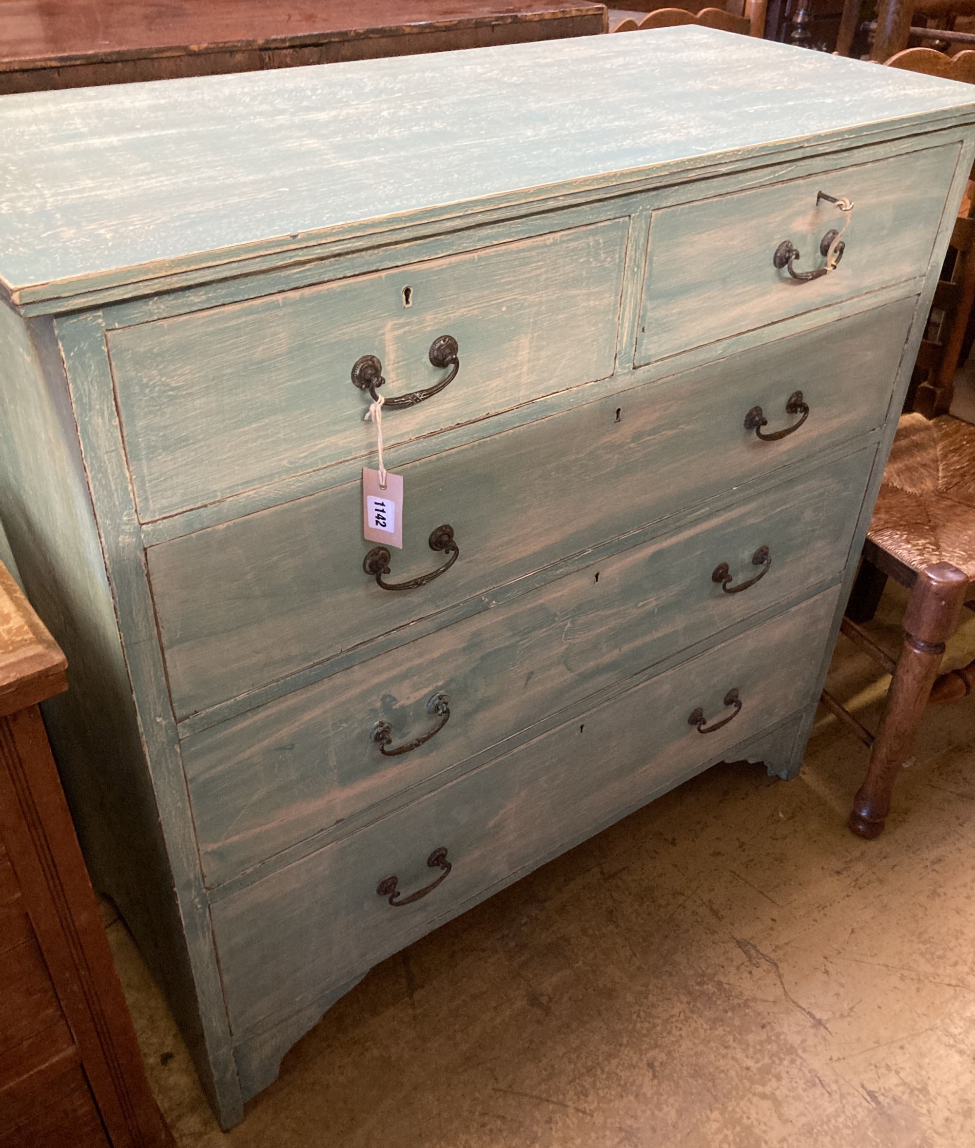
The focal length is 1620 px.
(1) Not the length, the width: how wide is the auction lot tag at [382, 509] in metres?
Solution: 0.04 m
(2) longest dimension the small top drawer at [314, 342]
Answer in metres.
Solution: 0.44 m
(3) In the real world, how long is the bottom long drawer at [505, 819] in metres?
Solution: 0.82 m
